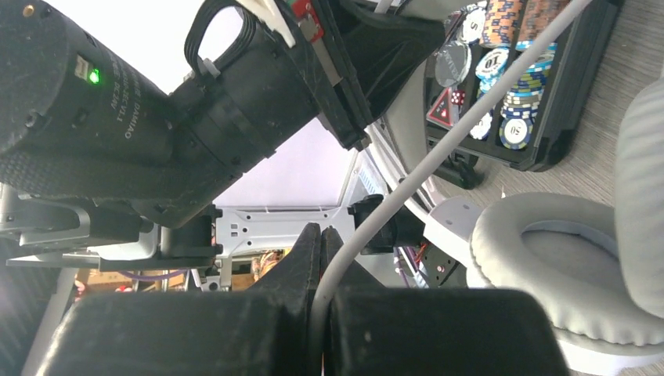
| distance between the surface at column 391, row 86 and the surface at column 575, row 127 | 245 mm |
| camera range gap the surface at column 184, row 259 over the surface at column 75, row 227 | 259 mm |
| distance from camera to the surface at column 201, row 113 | 164 mm |
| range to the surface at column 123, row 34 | 546 mm |
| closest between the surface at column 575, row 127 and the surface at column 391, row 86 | The surface at column 391, row 86 |
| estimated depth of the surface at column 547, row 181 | 373 mm |
